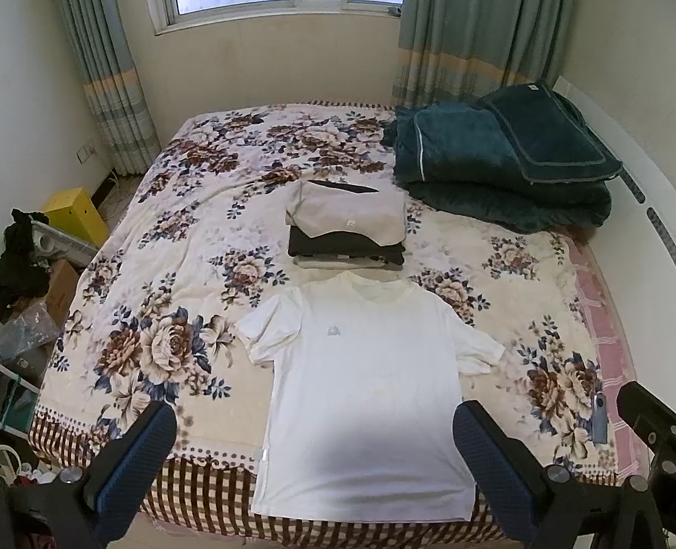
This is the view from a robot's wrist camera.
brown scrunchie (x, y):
Not in view.
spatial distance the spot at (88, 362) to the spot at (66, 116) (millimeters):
1579
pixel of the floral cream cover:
(180, 272)
